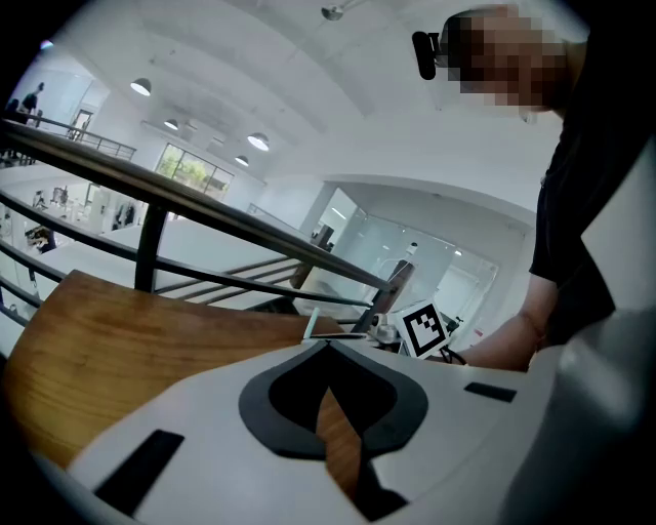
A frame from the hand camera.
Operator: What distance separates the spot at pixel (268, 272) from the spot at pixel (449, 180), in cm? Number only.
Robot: 249.4
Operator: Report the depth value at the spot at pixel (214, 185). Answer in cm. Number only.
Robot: 459.1
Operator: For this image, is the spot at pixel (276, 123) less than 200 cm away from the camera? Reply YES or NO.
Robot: NO
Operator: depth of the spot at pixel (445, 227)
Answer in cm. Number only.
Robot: 264.7
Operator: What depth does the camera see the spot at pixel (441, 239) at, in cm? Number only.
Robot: 287.3
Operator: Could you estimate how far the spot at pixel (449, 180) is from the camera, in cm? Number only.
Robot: 119.9
